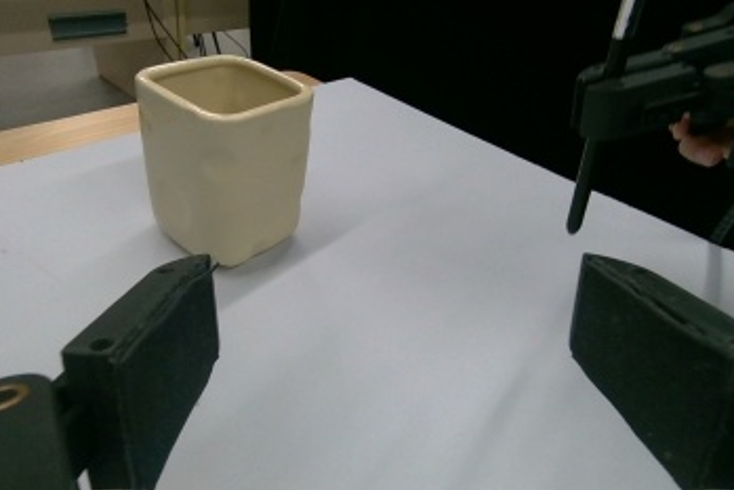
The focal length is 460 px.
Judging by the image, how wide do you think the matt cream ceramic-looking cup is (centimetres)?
Just about 9.7 centimeters.
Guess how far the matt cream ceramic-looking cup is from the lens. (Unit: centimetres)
Roughly 26.1 centimeters from the viewpoint.
